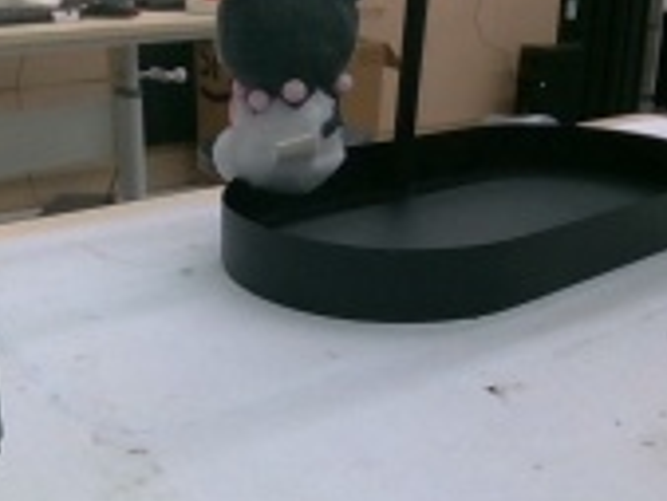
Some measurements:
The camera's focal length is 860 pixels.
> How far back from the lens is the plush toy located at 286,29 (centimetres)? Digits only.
36.2
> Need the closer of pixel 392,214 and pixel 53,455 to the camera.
pixel 53,455
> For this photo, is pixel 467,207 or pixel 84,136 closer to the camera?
pixel 467,207
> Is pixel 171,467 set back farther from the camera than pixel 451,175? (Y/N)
N.
